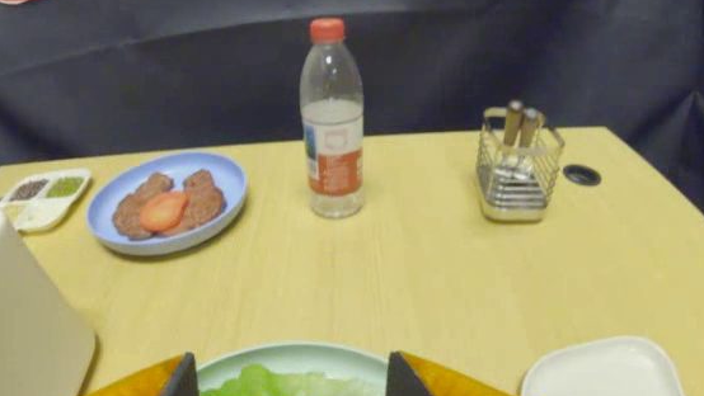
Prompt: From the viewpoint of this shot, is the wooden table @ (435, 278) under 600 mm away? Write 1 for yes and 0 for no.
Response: 1

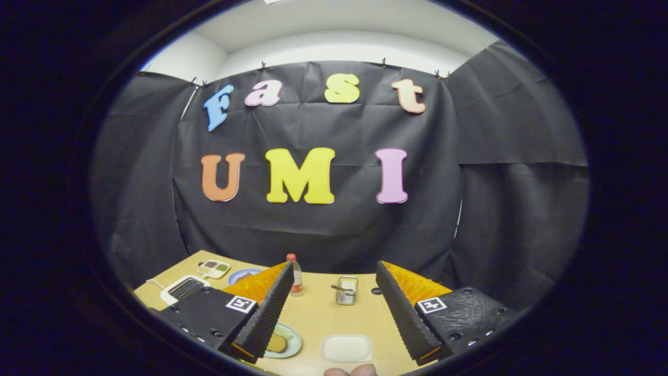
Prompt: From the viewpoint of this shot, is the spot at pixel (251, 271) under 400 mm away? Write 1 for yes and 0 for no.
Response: 0

